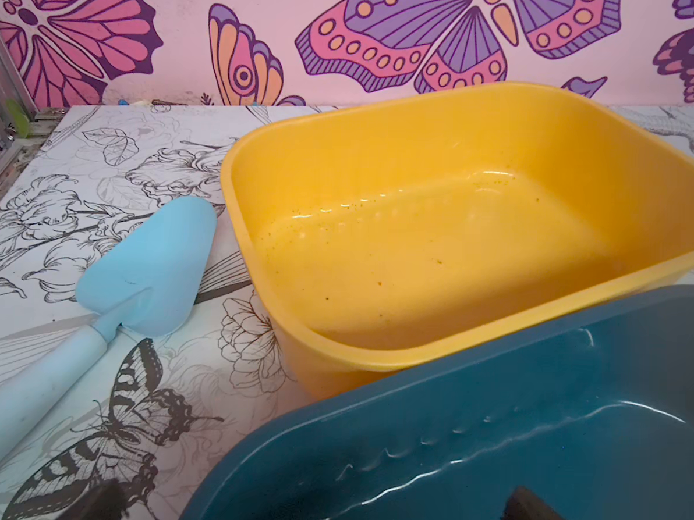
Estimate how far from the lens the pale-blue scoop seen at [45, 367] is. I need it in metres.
Approximately 0.168 metres.

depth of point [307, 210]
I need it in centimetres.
It's 26.7 centimetres away.

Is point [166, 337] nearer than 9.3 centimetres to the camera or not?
Nope

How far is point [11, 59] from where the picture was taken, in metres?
Approximately 0.377 metres.

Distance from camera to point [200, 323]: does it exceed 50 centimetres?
Nope

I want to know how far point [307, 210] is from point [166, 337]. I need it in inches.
4.7 inches

